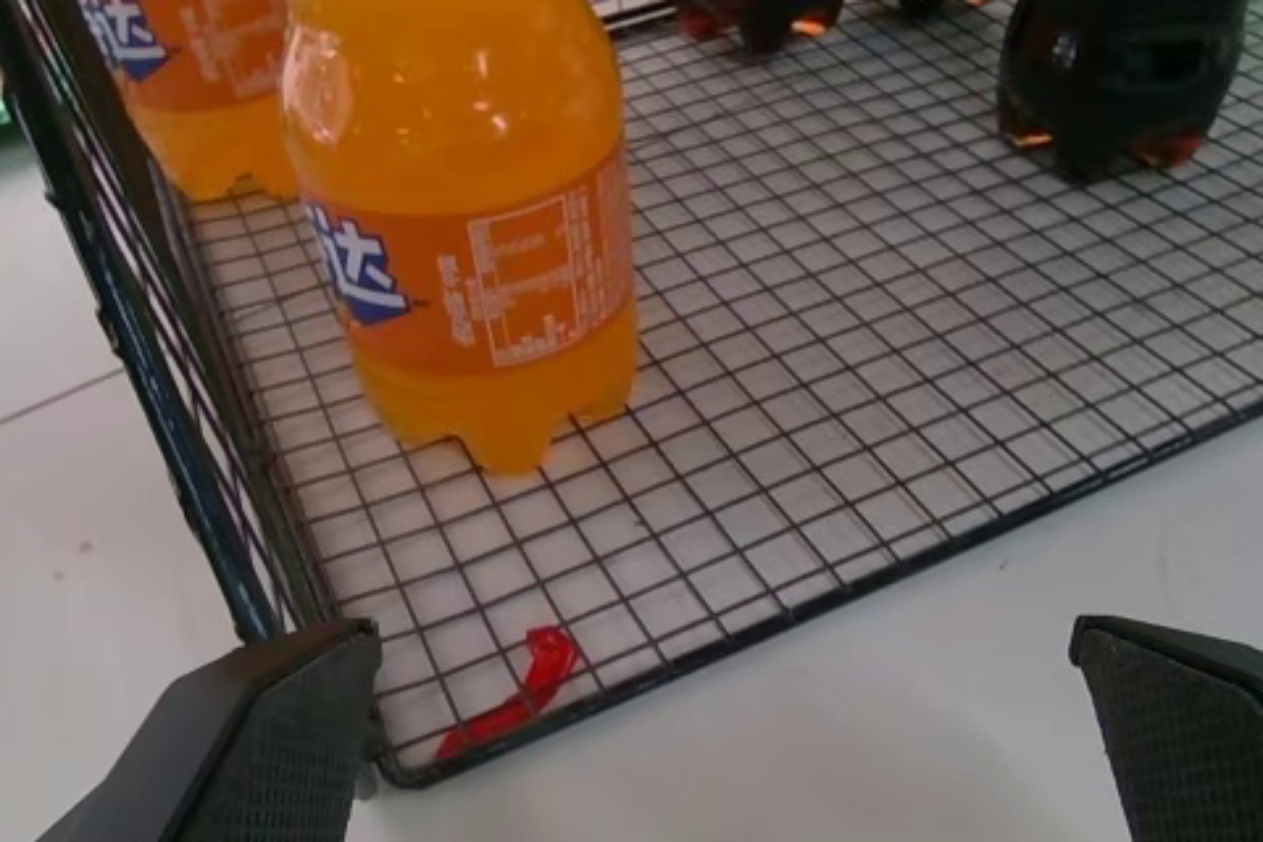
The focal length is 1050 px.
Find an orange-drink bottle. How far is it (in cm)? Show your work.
Location: (464, 167)
Edges: (309, 206), (625, 168)
Span in the image = sqrt((625 - 309)^2 + (206 - 168)^2) = 318 px
Real span: about 5.7 cm
Distance = focal length * real span / span in the image = 1050 * 5.7 / 318 = 18.8 cm
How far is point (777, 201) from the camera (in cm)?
28.5
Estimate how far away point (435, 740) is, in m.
0.184
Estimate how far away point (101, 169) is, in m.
0.107
